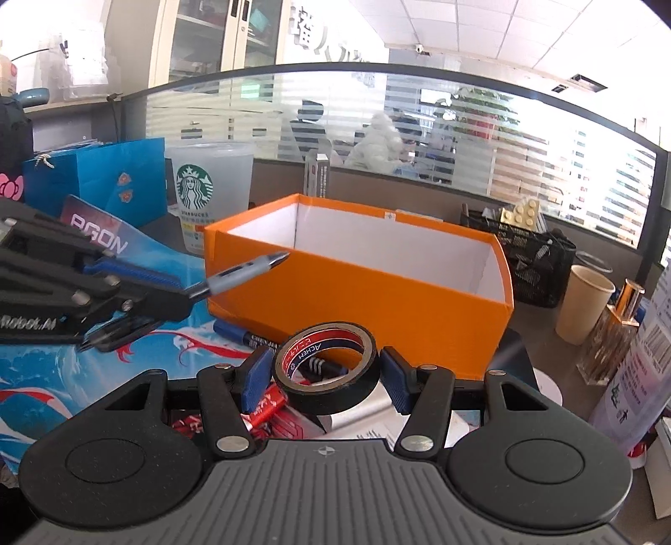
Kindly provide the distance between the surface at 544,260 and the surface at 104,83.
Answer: 130.7 centimetres
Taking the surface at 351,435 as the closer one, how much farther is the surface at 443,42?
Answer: 302.7 centimetres
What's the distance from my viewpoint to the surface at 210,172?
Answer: 41.9 centimetres
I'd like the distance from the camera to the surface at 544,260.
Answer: 39.4 centimetres
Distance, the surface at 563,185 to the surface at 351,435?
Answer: 54.1 centimetres
